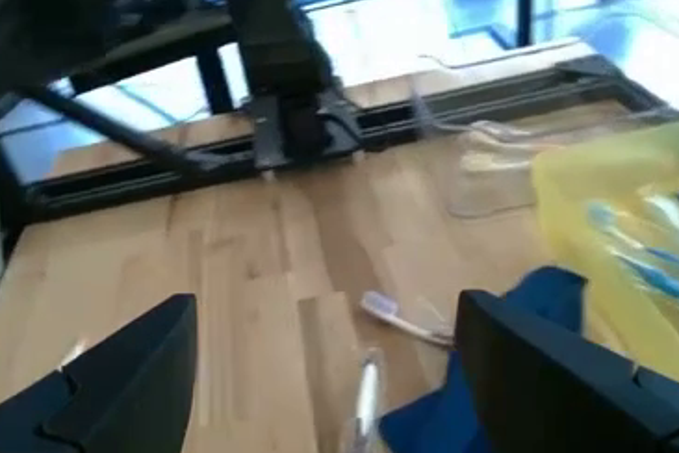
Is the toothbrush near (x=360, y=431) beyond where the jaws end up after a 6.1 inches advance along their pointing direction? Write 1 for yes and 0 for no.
1

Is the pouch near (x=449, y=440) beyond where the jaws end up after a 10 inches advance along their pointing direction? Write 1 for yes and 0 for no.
0

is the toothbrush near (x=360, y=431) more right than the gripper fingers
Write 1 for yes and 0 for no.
1

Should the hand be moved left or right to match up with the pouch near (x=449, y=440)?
right

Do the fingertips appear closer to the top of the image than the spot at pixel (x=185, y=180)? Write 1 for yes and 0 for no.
0

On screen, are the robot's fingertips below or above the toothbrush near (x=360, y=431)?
above

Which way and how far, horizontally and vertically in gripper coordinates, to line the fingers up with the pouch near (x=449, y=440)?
right 3.8 inches; down 8.5 inches

